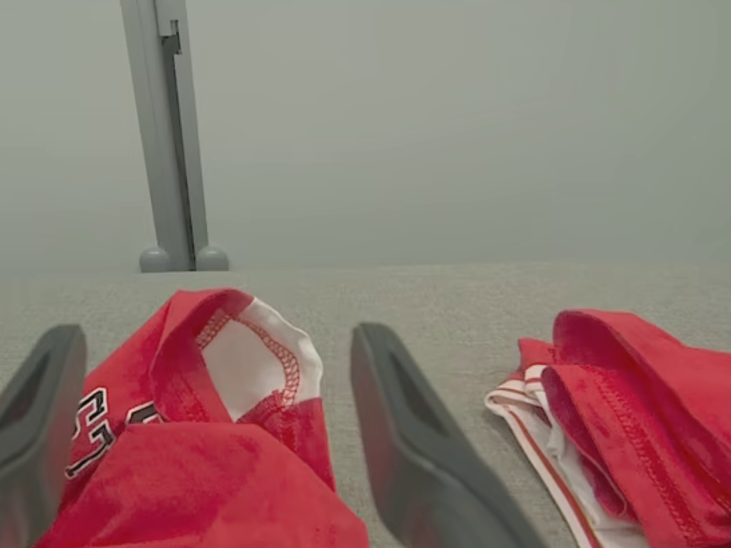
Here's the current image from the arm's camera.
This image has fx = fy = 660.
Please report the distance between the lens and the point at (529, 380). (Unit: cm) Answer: 32.0 centimetres
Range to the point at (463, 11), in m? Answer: 0.699 metres
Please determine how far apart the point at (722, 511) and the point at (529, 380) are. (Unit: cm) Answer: 9.3 centimetres
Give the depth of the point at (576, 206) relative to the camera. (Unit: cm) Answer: 81.1 centimetres
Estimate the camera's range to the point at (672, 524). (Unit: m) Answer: 0.241 metres
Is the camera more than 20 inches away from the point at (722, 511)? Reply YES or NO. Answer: NO
